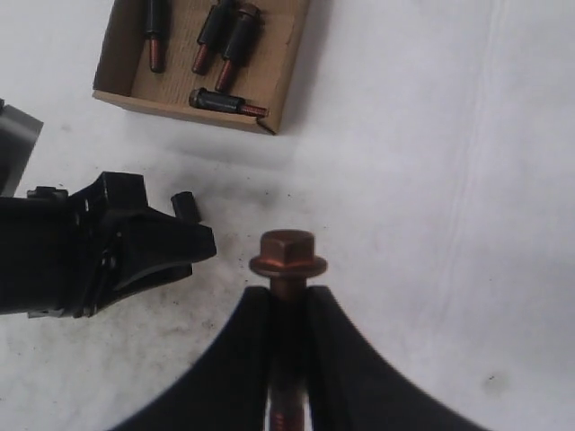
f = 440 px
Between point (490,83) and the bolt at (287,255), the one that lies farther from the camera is point (490,83).
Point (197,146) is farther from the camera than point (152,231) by 5 inches.
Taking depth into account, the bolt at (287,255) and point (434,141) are 10 inches apart.
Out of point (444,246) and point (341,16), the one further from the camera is point (341,16).
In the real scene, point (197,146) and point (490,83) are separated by 9 inches, point to point.
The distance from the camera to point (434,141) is 12 inches.
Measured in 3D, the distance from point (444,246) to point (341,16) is 8 inches.
